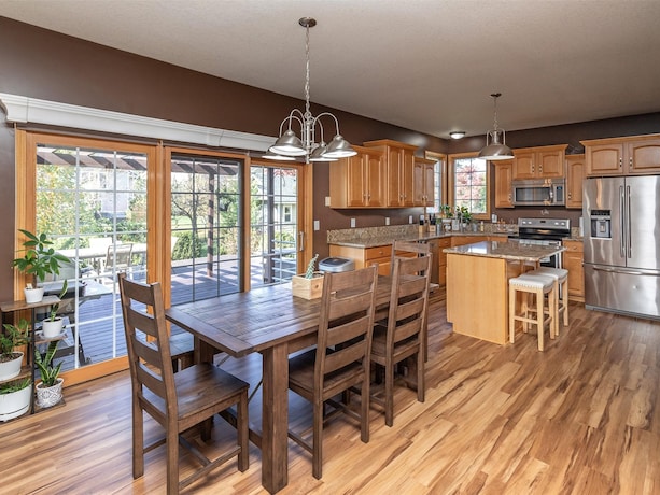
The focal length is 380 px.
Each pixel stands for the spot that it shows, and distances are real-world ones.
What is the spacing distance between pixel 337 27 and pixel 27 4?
204cm

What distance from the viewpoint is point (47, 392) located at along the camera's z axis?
8.65 ft

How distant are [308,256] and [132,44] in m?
2.78

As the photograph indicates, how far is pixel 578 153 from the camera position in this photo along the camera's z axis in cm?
578

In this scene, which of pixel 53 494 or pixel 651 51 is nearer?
pixel 53 494

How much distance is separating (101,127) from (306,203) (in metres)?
2.31

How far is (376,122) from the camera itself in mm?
5630

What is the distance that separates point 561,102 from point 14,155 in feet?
18.5

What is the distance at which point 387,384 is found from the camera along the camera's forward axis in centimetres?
241

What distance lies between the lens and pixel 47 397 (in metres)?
2.64

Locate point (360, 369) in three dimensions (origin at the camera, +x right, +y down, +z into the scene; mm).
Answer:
(178, 723, 2230)

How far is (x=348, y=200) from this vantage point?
15.9 feet

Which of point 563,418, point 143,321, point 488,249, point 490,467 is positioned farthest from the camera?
point 488,249

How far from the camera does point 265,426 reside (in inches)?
74.0

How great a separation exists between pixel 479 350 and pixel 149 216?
337 centimetres

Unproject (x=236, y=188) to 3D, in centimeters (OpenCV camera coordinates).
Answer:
(-99, -62, 397)

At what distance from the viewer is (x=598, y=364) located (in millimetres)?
3361

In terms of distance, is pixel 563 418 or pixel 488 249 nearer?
pixel 563 418

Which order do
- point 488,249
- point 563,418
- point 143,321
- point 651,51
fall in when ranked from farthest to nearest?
1. point 488,249
2. point 651,51
3. point 563,418
4. point 143,321

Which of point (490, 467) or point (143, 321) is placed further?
point (490, 467)

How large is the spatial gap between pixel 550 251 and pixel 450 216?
311 centimetres

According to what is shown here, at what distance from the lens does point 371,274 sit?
207 cm

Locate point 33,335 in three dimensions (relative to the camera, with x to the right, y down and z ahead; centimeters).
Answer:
(-203, 60, 256)
